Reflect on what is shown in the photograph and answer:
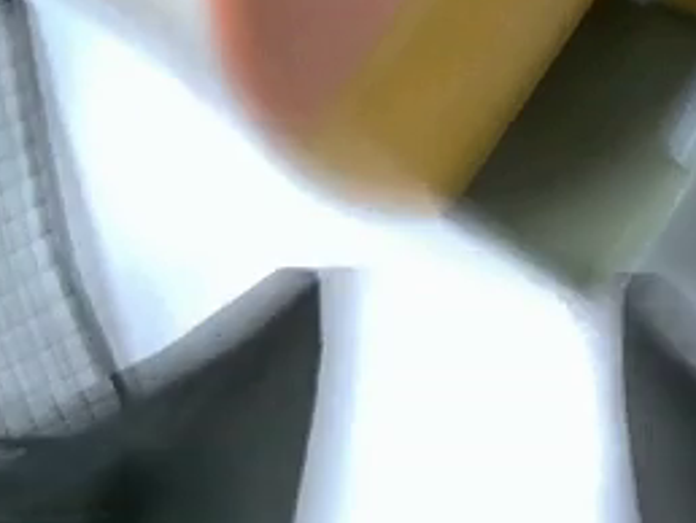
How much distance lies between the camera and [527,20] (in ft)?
0.819

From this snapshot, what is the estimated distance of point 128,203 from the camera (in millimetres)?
457

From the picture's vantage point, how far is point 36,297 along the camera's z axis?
0.468m

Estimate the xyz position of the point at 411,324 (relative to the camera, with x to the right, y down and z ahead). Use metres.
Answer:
(0.024, 0.023, 0.395)

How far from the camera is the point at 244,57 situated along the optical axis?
19.4cm

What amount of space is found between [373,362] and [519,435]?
2.43 inches

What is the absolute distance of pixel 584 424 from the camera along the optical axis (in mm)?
363

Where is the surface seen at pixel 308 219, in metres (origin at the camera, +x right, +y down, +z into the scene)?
(-0.014, -0.017, 0.419)

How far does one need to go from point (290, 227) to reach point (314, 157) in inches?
7.67

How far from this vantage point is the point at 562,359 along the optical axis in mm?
369

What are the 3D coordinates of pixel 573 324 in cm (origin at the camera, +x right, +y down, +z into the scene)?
(8.0, 2.2, 36.9)

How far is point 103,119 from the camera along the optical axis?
46.9 cm

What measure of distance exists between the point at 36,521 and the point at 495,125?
0.704 feet

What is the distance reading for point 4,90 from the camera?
1.612 ft

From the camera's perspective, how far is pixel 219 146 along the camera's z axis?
17.38 inches

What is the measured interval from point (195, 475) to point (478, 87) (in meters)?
0.161

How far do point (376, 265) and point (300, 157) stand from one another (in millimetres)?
179

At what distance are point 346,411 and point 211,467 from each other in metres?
0.285

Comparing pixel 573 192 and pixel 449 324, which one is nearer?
pixel 573 192

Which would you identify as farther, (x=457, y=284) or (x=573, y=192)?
(x=457, y=284)
